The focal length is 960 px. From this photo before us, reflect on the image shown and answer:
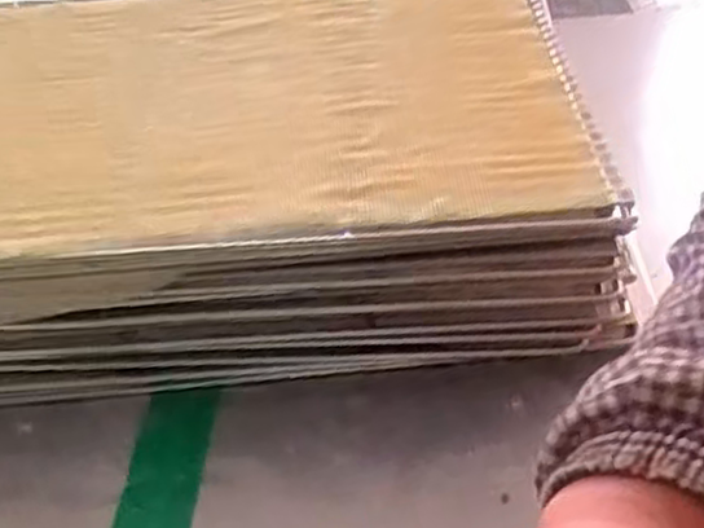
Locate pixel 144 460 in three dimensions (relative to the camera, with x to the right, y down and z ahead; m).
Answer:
(-0.120, 0.113, 0.555)

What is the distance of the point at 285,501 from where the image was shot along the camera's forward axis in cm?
52.8

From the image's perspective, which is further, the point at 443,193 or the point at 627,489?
the point at 443,193

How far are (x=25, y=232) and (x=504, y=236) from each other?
0.903ft

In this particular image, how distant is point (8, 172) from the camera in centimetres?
62.0

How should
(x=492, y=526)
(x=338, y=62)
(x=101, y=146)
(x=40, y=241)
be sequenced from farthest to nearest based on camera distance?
(x=338, y=62)
(x=101, y=146)
(x=40, y=241)
(x=492, y=526)

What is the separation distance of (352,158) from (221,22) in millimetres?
265

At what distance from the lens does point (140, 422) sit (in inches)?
23.06

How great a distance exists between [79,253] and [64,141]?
0.138 metres

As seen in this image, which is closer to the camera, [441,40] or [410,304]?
[410,304]

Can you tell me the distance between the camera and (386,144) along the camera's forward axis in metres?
0.608

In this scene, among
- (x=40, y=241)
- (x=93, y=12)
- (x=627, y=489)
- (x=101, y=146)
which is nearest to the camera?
(x=627, y=489)

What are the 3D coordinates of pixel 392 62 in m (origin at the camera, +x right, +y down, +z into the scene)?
(0.030, -0.148, 0.702)

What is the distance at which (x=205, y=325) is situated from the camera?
0.567 metres

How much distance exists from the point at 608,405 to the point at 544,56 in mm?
441

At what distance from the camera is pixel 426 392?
585mm

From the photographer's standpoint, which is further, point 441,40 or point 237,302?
point 441,40

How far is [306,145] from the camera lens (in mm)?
617

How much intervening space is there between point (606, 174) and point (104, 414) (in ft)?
1.110

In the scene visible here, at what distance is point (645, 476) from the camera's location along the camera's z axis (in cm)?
27.5

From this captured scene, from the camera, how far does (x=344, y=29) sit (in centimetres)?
76.2

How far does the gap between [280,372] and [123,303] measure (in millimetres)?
104

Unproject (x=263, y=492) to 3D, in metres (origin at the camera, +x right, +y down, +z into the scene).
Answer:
(-0.049, 0.127, 0.534)
